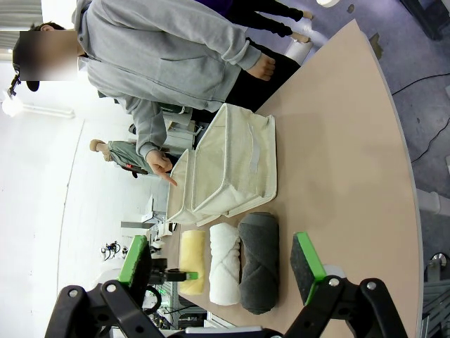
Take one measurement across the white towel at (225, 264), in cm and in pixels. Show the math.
Physical size ≈ 7.4 cm
Edge pixels: (211, 264), (240, 264)
Size in the image = 240 - 211 = 29 px
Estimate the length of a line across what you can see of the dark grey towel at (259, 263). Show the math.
Physical size ≈ 6.8 cm
Edge pixels: (245, 263), (278, 263)
Size in the image = 278 - 245 = 33 px
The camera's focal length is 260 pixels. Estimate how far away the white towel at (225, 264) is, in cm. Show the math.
Depth = focal length · physical size / size in the image = 260 · 7.4 / 29 = 66.3 cm
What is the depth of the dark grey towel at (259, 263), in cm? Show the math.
Depth = focal length · physical size / size in the image = 260 · 6.8 / 33 = 53.6 cm
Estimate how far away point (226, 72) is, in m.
0.75
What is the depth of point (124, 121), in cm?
621.0
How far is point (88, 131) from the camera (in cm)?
580.9
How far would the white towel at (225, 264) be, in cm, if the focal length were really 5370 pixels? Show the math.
Depth = focal length · physical size / size in the image = 5370 · 7.4 / 29 = 1370.3 cm
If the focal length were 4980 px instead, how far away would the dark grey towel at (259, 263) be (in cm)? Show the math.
Depth = focal length · physical size / size in the image = 4980 · 6.8 / 33 = 1026.2 cm
